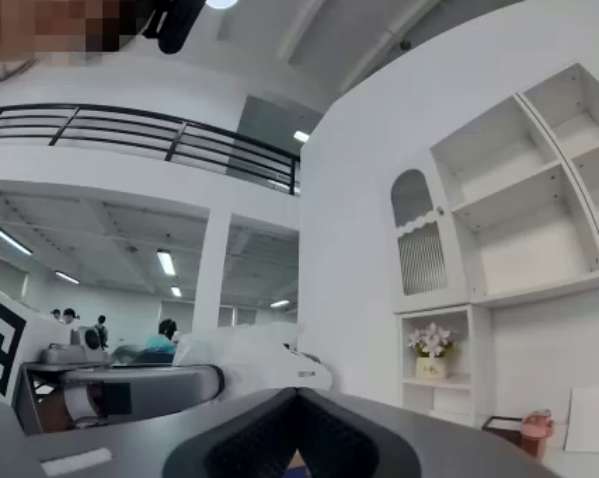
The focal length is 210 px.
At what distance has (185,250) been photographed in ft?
9.969

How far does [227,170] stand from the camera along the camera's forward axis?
2.625 m

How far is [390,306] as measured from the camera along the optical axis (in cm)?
103.8

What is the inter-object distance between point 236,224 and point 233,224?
4.5 cm

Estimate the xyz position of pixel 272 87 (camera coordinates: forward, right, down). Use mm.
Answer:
(3223, -427, -2508)

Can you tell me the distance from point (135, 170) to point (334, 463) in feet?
8.405

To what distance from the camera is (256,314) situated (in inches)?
235.44

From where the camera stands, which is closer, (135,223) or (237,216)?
(237,216)

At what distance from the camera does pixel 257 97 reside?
3.274 m

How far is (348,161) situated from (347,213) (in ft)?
1.611

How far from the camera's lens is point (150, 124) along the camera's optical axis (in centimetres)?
235.6

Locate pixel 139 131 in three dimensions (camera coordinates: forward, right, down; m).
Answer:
(2.270, -2.003, -1.456)

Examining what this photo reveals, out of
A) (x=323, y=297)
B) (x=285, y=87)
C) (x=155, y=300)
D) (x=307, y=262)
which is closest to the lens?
(x=323, y=297)

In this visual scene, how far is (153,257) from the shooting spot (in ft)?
11.192

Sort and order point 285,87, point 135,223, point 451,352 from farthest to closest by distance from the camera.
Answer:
point 285,87
point 135,223
point 451,352

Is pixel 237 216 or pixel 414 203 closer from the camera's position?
pixel 414 203

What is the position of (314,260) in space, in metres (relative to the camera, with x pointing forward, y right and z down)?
(1.915, 0.141, 0.189)

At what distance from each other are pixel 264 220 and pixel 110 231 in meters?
2.280

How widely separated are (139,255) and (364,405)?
443.5cm

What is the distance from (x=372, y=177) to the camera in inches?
57.10

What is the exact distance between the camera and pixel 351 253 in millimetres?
1458

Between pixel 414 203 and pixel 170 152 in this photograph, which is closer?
pixel 414 203

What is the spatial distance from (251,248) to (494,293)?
284.0 cm
